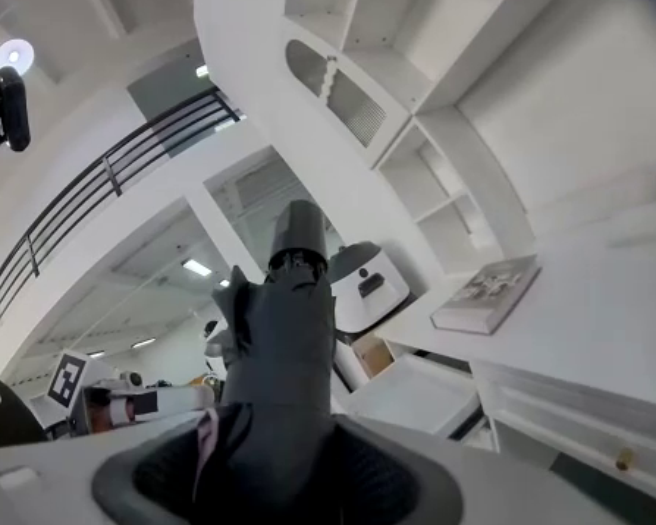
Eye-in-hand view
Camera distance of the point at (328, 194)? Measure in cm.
roughly 188.8 centimetres

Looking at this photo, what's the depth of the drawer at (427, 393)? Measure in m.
roughly 0.607 metres

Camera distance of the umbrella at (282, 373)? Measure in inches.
roughly 3.4 inches

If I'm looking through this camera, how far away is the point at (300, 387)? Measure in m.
roughly 0.086 metres

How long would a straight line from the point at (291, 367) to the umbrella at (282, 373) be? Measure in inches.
roughly 0.2 inches

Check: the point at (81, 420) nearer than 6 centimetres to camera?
nope

